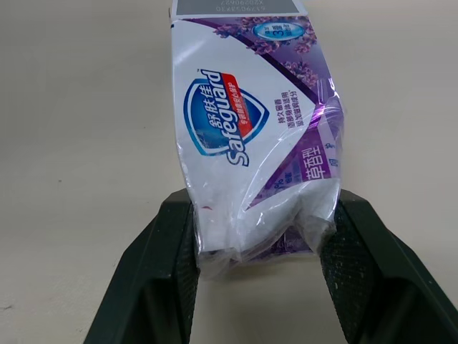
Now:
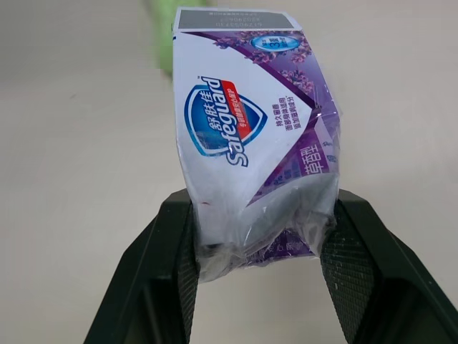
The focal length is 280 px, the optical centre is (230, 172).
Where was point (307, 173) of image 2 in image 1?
moved
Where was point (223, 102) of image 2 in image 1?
moved
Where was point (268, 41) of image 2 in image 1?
moved
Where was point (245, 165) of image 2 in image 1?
moved
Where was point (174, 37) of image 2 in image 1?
moved
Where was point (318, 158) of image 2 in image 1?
moved
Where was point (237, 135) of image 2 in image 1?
moved
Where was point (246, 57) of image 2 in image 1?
moved
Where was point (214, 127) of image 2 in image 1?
moved
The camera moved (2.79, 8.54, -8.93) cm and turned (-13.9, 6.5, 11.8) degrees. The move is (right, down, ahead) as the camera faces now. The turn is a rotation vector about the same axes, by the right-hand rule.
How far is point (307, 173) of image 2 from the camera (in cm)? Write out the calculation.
Match in image 1: it moved, so can't triangulate
Estimated depth: about 7.8 cm
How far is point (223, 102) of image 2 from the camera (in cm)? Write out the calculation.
Match in image 1: it moved, so can't triangulate
Estimated depth: about 9.2 cm
